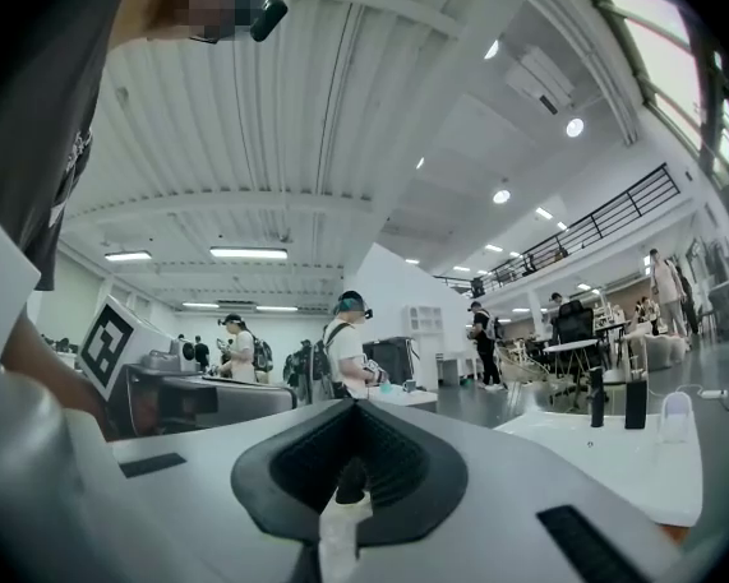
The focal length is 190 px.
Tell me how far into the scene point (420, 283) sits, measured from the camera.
Around 15.9 ft.

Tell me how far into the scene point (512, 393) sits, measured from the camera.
Around 7.5 ft.

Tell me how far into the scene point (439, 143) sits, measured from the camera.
Around 13.1 ft.

